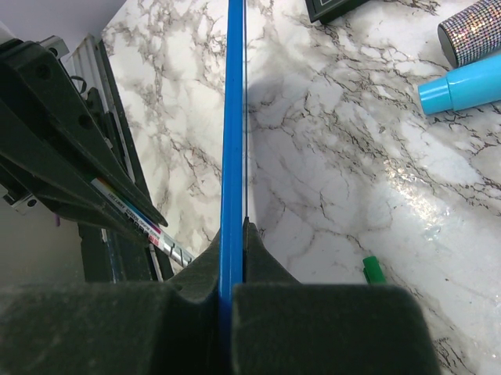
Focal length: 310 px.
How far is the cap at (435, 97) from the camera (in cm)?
24.0
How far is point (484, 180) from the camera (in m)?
0.224
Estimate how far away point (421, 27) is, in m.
0.281
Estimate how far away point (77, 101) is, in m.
0.179
